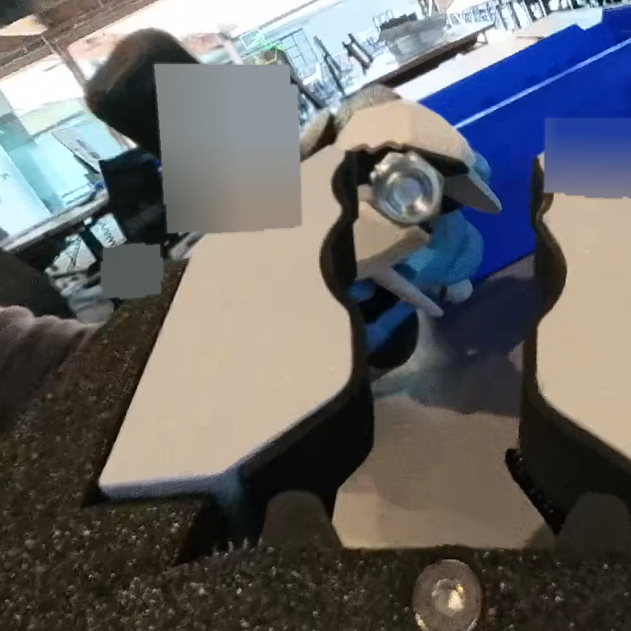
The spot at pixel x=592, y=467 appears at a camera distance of 2.6 inches.
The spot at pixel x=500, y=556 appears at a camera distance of 2.1 inches.
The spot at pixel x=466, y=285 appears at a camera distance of 11.3 inches.
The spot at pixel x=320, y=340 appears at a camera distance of 3.2 inches.
